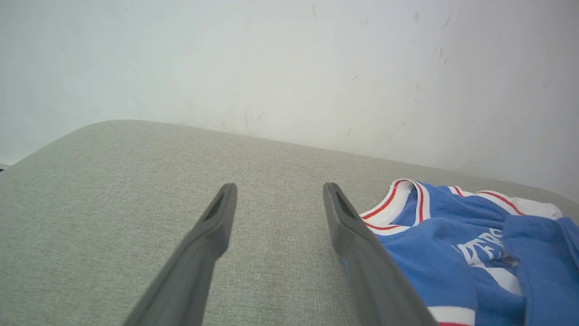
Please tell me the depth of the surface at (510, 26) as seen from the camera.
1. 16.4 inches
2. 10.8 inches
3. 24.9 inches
1.
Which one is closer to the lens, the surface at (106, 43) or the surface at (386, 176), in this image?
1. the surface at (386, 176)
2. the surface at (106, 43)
1.
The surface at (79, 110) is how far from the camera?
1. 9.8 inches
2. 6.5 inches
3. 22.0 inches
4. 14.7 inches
3.
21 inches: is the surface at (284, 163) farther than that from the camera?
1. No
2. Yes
1.
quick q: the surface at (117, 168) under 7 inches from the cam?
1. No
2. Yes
1.
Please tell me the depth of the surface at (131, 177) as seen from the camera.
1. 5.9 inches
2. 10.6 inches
2.
